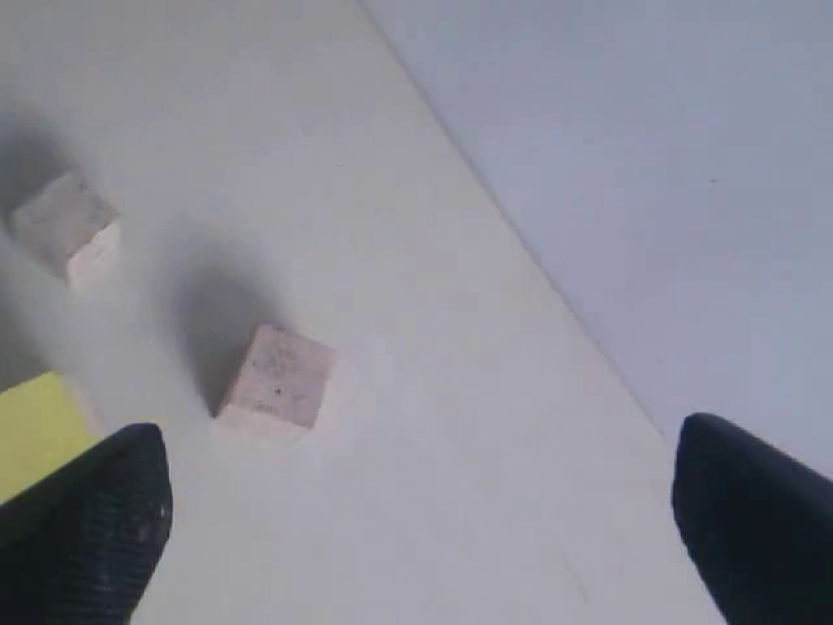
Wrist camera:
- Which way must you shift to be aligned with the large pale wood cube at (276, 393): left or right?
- Left
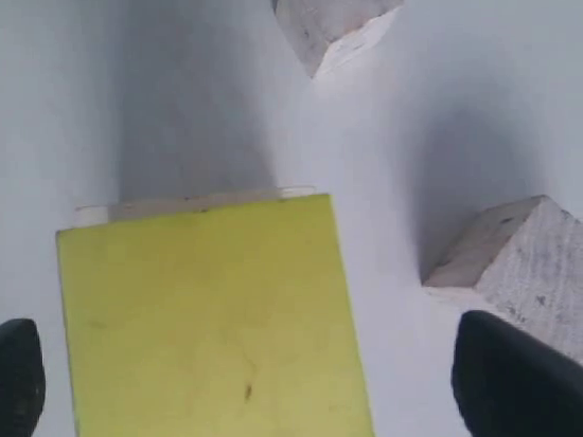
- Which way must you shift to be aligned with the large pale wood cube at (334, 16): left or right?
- Right
